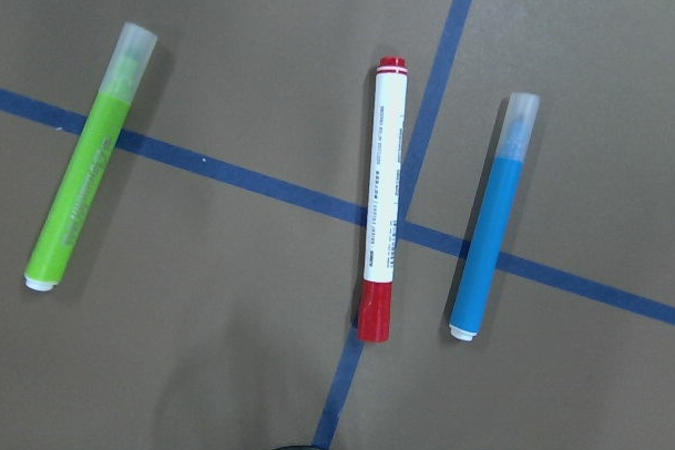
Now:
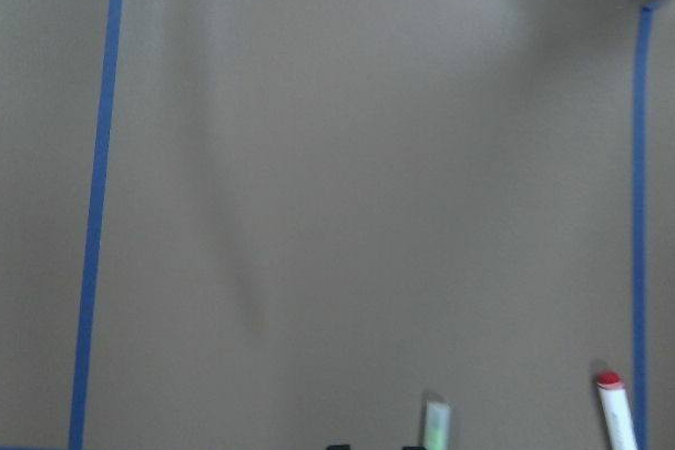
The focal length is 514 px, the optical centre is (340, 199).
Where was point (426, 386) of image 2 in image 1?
[136, 9]
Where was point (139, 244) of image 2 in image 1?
out of view
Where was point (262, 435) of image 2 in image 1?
out of view
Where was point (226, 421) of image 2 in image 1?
out of view
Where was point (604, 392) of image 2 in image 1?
[380, 77]
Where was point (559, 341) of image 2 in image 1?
[344, 7]
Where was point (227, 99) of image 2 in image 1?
out of view
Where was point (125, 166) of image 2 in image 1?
out of view
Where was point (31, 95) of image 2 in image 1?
out of view
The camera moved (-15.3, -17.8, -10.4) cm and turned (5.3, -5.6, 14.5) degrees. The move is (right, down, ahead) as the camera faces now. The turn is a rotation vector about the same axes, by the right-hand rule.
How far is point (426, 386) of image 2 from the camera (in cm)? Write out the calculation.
In image 1: (136, 9)
Lens distortion: small
With the camera's turn undone = (136, 9) rotated by (-5.3, 5.6, -14.5) degrees = (164, 114)
Disparity in y = 114 - 386 = -272 px
Pixels from centre = 114 - 199 = -85 px
Depth = (focal length × move down - pixels from centre × move ahead) / disparity = (514 × (-17.8) - (-85) × (-10.4)) / (-272) = (-9149.2 - 884) / (-272) = -10033.2 / (-272) = 36.9 cm
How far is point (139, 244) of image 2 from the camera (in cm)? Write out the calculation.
In image 1: out of view, so can't triangulate
Depth by eye ≈ 37.0 cm
